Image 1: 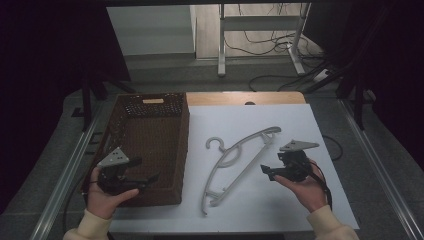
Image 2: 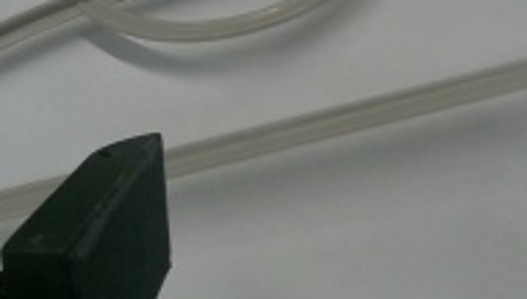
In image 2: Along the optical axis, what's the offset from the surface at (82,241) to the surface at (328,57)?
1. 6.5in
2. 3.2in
1
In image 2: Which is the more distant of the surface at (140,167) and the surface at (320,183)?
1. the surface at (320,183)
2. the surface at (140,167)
1
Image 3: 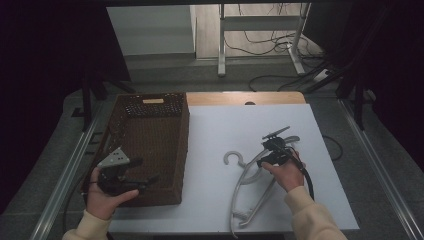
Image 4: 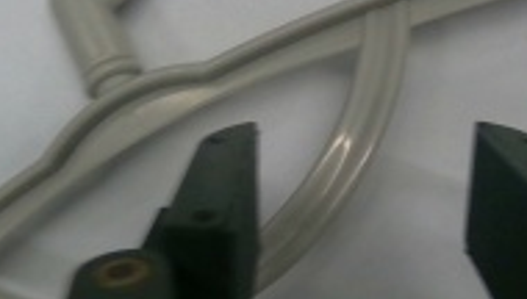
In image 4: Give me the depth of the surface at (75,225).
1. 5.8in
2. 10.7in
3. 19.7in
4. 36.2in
1
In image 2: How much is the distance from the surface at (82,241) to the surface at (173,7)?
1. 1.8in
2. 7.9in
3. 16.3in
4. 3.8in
2
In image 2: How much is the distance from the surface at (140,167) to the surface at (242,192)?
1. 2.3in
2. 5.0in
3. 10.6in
2
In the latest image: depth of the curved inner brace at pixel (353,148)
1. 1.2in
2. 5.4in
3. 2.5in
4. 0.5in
2
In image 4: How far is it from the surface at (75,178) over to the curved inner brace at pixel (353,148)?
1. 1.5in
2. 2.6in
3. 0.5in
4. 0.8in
2
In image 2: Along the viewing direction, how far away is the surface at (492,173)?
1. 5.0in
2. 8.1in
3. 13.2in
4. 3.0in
2
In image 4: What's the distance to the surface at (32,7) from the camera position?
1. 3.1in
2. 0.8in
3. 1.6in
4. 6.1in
4
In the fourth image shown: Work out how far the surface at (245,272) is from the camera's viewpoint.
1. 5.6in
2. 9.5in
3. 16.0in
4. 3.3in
4
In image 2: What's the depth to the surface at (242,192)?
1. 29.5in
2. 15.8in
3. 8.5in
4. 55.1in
3
